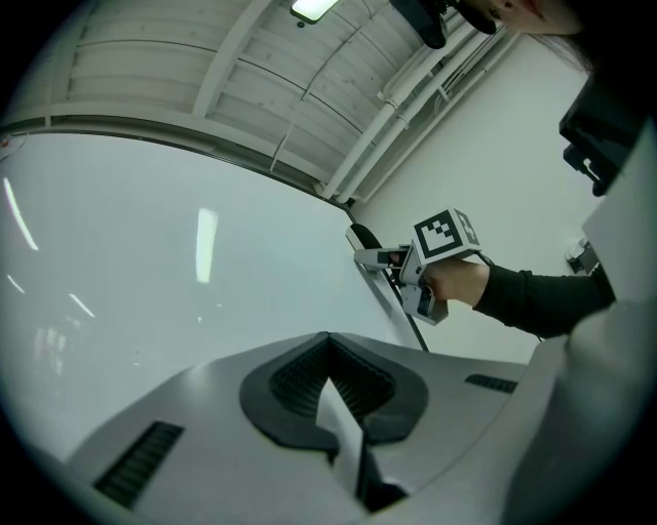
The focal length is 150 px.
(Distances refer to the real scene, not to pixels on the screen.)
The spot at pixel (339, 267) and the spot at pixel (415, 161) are 160 centimeters apart.
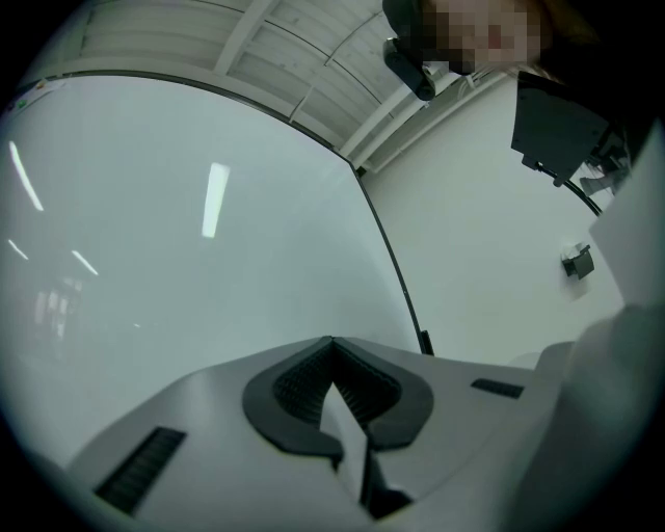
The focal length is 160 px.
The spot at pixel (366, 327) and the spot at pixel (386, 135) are 158 centimeters apart.
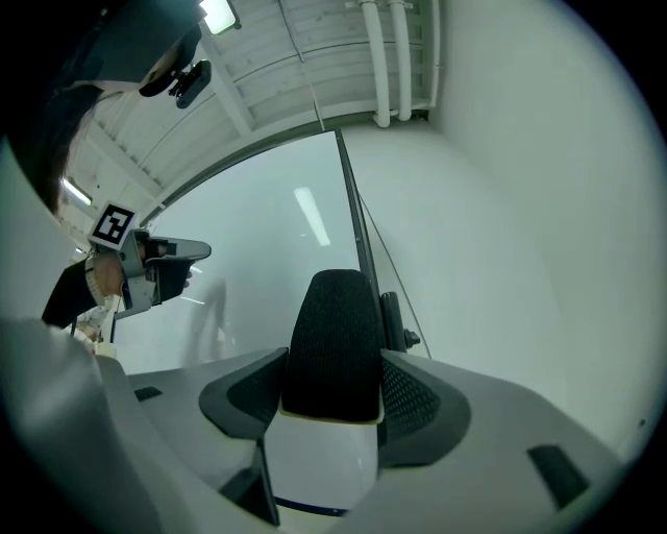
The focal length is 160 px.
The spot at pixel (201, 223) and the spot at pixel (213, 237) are 12 centimeters apart.
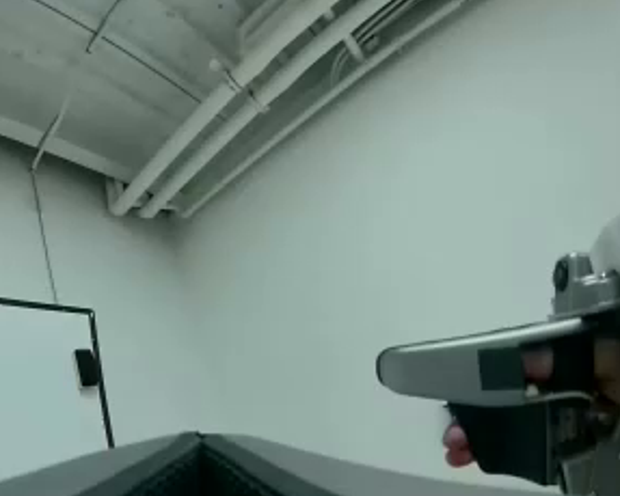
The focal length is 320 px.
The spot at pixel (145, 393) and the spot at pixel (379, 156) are 158 centimeters apart.
